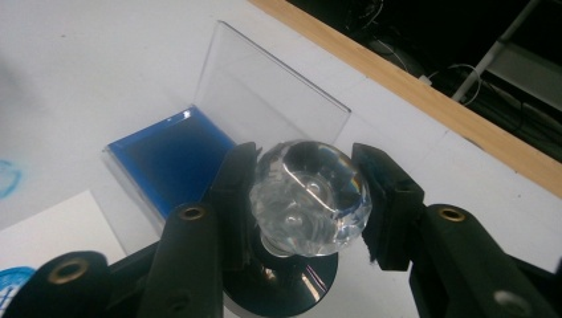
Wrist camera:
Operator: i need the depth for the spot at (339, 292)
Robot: Approximately 20.3 centimetres.
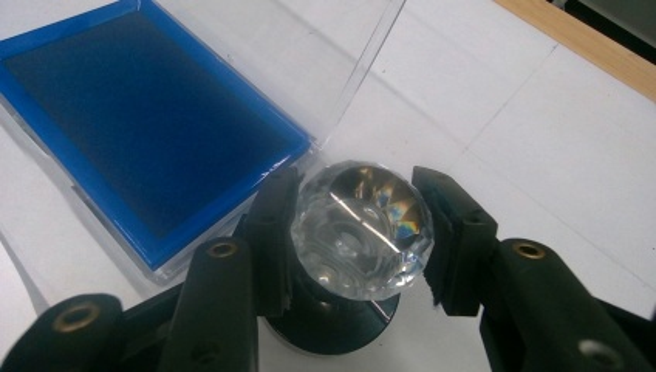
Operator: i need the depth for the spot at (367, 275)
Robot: Approximately 7.7 centimetres.
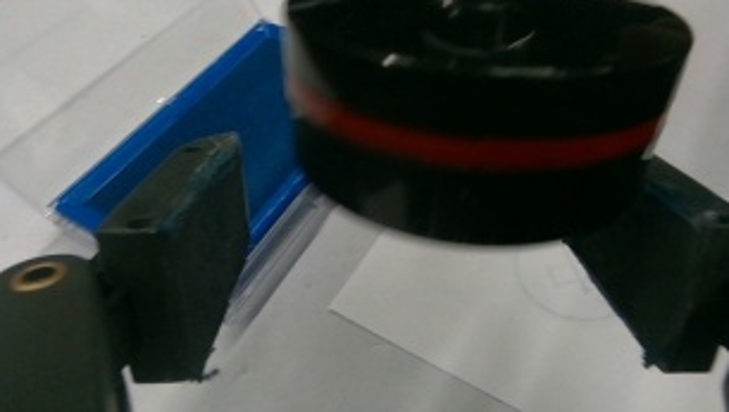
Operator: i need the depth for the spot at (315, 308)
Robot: Approximately 17.4 centimetres.
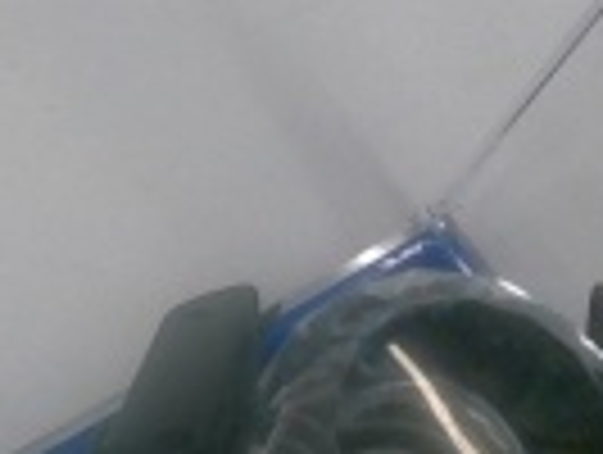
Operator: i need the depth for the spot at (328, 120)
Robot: Approximately 18.4 centimetres.
